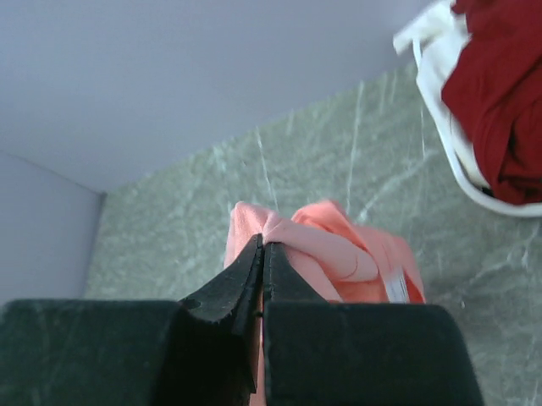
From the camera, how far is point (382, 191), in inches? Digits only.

21.0

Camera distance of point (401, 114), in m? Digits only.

0.568

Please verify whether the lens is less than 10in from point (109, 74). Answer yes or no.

no

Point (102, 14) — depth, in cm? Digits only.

50.8

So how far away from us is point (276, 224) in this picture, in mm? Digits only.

146

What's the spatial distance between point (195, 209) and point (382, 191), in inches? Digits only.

16.3

